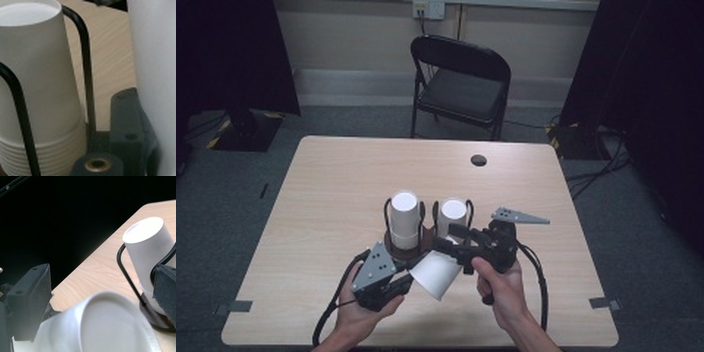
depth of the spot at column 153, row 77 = 95 mm
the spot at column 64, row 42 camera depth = 217 mm
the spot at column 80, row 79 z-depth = 405 mm
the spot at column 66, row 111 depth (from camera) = 235 mm
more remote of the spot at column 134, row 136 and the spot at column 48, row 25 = The spot at column 48, row 25
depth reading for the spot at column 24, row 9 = 219 mm
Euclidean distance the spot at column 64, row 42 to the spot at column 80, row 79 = 189 mm
